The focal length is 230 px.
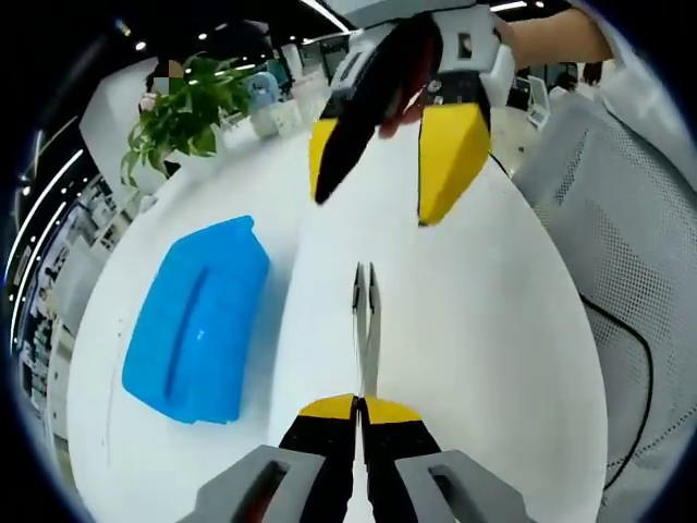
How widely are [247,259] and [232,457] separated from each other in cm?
15.8

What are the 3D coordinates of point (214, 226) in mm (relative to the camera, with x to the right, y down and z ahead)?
(-141, -53, 185)

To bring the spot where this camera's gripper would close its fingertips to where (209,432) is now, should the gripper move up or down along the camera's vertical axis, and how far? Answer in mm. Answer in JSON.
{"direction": "down", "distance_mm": 61}

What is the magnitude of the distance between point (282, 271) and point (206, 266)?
0.112m

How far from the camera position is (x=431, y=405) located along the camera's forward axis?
4.65 inches

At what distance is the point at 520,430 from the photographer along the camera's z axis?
93 mm

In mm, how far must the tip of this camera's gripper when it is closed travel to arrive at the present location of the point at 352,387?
22

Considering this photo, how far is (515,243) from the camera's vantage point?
0.171 meters

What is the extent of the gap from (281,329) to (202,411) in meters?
0.088

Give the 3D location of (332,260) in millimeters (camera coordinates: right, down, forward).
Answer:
(-24, -18, 197)

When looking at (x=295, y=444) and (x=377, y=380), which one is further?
(x=377, y=380)

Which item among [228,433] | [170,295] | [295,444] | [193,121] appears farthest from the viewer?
[193,121]

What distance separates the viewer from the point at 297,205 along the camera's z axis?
26.1cm

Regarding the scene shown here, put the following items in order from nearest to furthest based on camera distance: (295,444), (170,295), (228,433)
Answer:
1. (295,444)
2. (228,433)
3. (170,295)

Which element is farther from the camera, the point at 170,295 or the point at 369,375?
the point at 170,295

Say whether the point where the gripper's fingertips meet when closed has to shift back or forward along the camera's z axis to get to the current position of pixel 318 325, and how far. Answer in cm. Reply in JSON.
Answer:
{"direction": "forward", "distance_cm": 4.9}

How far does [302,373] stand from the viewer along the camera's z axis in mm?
145

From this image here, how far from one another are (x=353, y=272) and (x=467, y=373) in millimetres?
114

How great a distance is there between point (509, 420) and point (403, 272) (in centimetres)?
13.2

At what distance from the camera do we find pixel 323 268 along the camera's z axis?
0.194 meters

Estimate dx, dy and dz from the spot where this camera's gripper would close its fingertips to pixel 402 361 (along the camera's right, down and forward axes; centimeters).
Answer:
(2.3, -0.8, 2.3)

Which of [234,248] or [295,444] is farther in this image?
[234,248]

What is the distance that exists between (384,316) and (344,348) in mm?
35

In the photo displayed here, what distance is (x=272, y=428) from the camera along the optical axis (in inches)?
4.89

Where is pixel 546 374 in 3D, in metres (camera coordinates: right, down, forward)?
(0.124, 0.062, 0.107)

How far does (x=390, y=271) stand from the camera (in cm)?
17.9

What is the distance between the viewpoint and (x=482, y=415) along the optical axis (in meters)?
0.107
